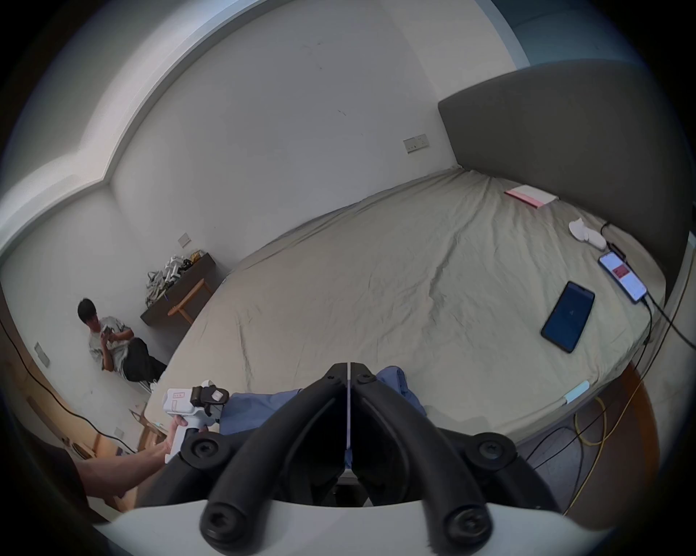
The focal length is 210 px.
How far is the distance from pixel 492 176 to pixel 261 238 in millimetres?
1685

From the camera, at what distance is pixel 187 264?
4.785ft

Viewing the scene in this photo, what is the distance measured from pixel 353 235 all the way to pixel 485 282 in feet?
2.105

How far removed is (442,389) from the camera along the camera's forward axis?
0.279 metres

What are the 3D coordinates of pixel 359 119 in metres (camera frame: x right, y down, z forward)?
(0.078, -1.061, 1.107)

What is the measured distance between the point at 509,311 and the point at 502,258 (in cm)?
17.1

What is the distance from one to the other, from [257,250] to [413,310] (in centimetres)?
153.8

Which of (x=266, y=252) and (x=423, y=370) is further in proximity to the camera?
(x=266, y=252)

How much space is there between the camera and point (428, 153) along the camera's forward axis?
1.210m

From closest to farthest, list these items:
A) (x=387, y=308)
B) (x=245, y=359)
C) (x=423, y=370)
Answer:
(x=423, y=370)
(x=387, y=308)
(x=245, y=359)

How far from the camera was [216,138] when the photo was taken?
1.115m

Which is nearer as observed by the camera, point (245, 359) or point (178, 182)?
point (245, 359)

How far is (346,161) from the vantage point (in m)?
1.274

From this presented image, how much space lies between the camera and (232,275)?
1.421 meters

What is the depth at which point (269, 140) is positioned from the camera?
1.172 meters

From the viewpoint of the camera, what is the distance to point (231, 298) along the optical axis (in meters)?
1.045

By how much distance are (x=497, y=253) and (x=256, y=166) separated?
5.059ft

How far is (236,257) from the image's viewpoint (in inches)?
66.59

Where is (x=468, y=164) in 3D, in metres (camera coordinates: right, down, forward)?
(0.775, -0.737, 1.050)

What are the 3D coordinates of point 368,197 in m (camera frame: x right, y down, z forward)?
(0.142, -0.575, 1.384)

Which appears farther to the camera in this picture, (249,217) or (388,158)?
(249,217)

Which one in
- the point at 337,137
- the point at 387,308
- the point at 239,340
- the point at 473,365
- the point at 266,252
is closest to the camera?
the point at 473,365

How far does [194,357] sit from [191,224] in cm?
138.8
